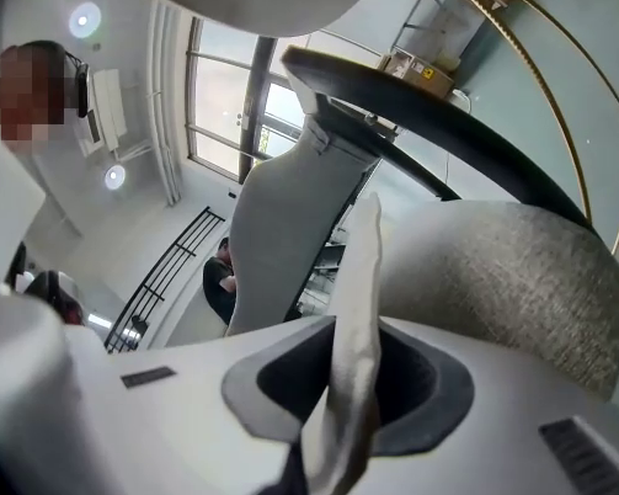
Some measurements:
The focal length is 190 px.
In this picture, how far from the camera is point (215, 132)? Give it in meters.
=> 3.66
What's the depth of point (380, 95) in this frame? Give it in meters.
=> 0.09
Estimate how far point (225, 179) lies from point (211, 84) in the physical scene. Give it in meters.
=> 2.13
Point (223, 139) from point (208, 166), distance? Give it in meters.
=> 0.95
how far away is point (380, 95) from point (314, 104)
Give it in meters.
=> 0.09
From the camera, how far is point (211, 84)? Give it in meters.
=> 2.82
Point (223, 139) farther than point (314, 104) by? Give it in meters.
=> 3.54
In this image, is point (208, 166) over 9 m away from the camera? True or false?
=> false
